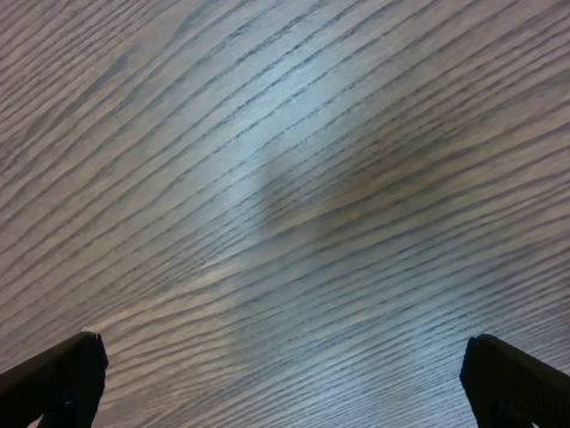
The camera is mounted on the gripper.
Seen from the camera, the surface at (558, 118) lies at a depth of 183 mm.
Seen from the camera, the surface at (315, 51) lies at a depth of 188 mm.
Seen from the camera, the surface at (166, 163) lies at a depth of 211 mm.
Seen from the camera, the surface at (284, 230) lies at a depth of 212 mm.
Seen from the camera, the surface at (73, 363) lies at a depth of 81 mm.
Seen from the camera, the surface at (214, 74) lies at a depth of 196 mm.
